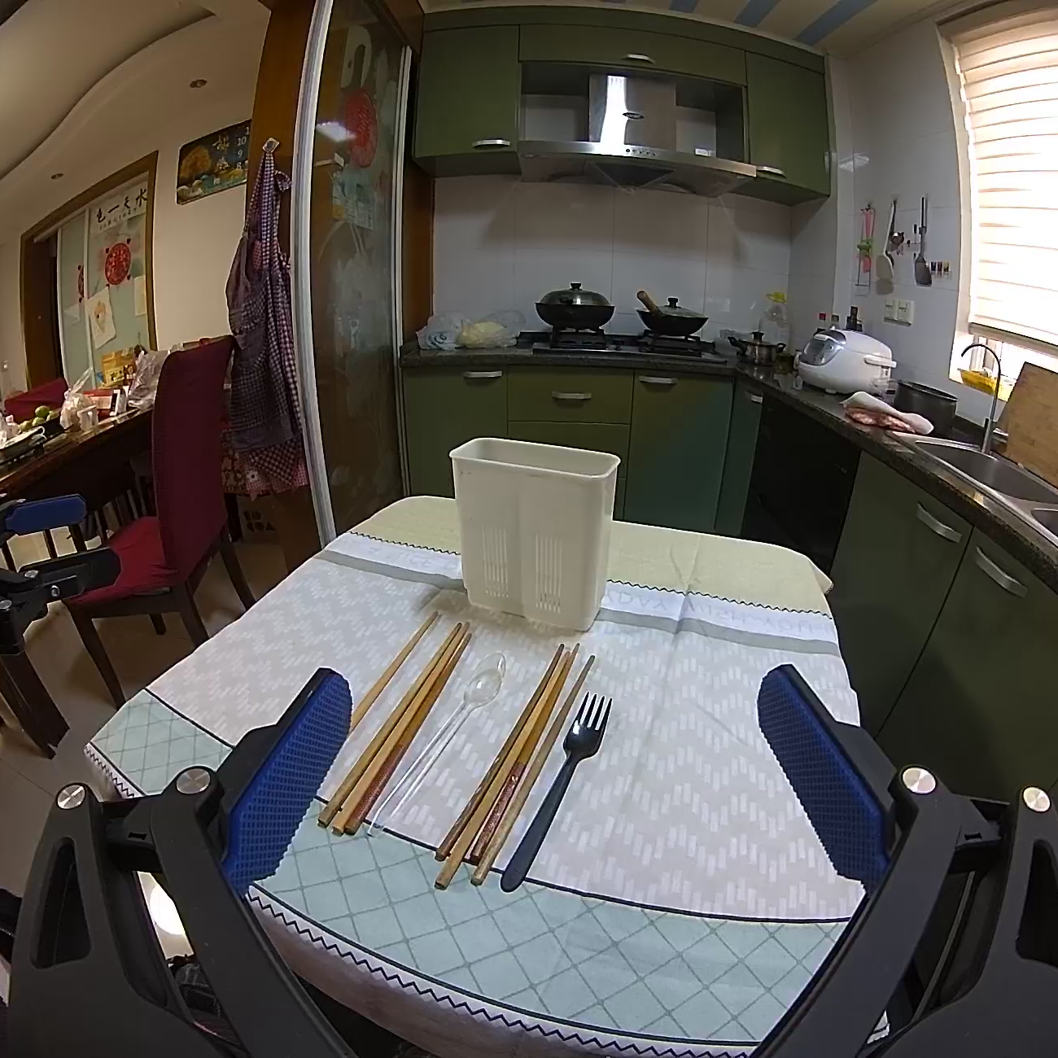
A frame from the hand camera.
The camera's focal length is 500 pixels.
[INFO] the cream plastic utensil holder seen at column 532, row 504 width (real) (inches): 5
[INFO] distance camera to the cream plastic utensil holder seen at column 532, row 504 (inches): 17
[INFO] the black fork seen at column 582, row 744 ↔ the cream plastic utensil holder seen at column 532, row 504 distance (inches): 8
